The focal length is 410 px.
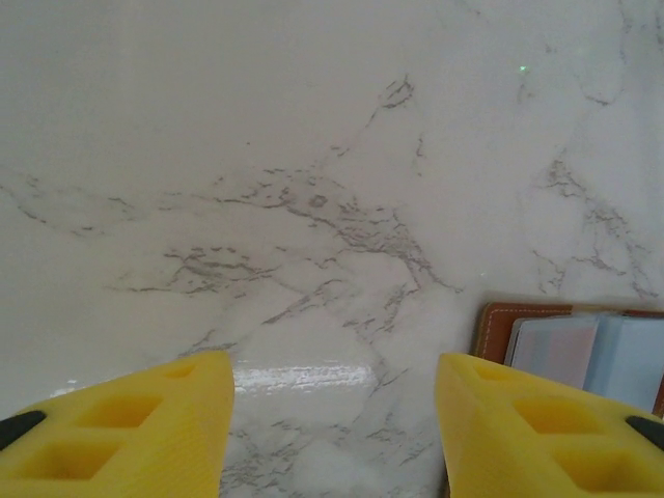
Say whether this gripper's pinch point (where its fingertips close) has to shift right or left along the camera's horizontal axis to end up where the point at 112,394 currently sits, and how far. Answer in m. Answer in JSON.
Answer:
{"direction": "left", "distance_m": 0.039}

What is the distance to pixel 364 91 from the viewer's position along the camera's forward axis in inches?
5.01

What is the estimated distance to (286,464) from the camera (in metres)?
0.140

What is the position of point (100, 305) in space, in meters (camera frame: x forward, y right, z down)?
(0.106, -0.061, 0.015)

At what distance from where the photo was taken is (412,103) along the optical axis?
13.5 centimetres

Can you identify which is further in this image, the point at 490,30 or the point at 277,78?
the point at 490,30

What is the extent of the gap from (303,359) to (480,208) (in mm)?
88

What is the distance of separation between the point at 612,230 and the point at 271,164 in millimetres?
176

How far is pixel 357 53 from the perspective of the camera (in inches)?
4.88

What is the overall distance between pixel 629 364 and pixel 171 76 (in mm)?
238

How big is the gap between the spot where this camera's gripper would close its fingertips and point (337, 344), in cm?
4.5

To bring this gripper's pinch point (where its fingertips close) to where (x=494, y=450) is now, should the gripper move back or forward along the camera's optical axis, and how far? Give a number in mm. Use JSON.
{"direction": "back", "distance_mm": 33}

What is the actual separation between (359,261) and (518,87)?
0.302 ft

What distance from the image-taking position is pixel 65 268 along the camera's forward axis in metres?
0.101

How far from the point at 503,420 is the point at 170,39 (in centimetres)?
11.1

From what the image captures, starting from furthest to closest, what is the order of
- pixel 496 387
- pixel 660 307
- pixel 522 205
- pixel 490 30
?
pixel 660 307 > pixel 522 205 > pixel 490 30 > pixel 496 387

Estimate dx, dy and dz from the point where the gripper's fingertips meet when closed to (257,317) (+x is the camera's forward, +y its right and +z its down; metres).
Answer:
(0.031, -0.024, -0.008)

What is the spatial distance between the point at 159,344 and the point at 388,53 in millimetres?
112

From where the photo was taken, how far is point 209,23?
10.5cm

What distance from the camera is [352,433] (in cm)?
15.0

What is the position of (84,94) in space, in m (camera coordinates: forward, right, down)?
(0.096, -0.059, -0.036)

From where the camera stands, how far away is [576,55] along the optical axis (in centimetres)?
16.5

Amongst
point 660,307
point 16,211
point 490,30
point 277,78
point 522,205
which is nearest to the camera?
point 16,211

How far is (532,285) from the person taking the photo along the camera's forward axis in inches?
7.05

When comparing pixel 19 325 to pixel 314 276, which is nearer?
pixel 19 325

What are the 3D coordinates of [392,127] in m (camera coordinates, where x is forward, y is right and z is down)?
(0.134, 0.020, -0.040)
